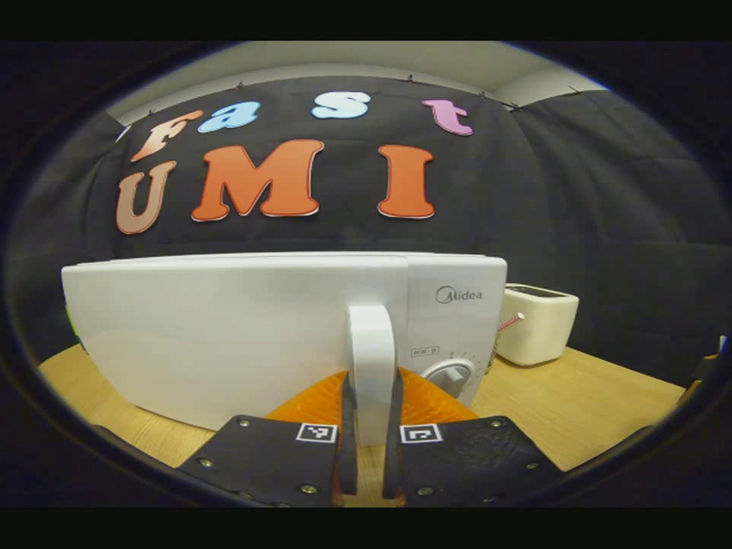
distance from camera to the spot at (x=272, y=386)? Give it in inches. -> Around 5.6 in
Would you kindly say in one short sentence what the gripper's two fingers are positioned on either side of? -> The gripper's fingers are on either side of the white door handle.
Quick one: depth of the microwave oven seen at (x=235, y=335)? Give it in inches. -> Around 5.2 in
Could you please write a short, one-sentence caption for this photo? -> A robot gripper reaches for the handle of a white Midea appliance in front of a dark curtain with colourful letters.
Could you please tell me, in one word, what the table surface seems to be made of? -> Wood
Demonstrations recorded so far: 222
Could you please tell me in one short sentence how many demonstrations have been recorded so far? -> So far, 222 demonstrations have been recorded.
